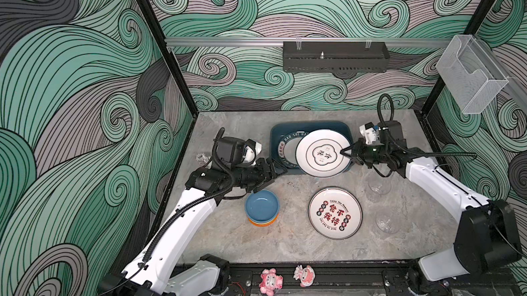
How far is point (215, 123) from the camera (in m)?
1.204
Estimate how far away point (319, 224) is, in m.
0.867
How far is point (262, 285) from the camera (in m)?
0.714
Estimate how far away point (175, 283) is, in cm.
50.3
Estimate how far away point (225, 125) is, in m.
1.208
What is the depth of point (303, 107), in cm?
128.4
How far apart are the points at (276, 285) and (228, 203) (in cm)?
34.2
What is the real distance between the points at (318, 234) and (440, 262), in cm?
37.7
